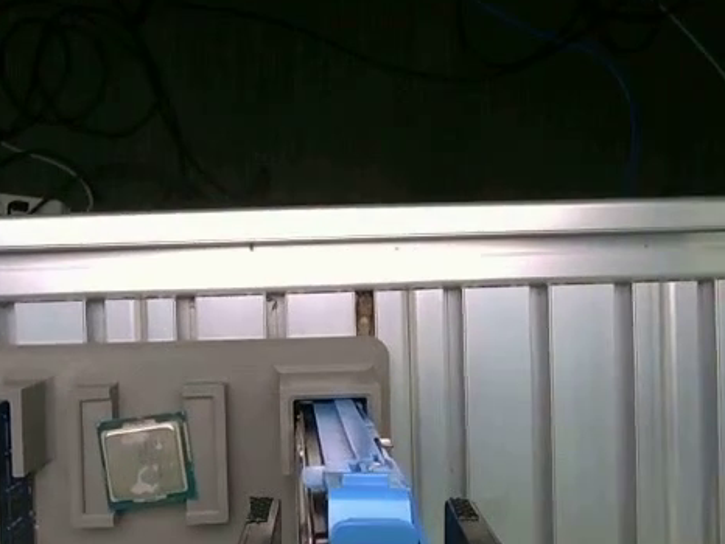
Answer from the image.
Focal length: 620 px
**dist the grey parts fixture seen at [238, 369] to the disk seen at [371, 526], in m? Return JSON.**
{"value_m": 0.150}

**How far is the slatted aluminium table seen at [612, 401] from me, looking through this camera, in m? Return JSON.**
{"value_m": 0.287}

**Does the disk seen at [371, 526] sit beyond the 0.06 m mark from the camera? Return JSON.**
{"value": true}

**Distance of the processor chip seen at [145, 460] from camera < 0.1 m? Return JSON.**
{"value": false}

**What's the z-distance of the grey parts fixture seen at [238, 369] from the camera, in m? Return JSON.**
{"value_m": 0.264}

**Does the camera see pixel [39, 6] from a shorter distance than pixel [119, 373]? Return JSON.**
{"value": false}

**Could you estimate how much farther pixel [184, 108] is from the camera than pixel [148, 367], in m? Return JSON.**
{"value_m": 0.825}

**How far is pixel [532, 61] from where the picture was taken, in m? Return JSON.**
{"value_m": 1.141}

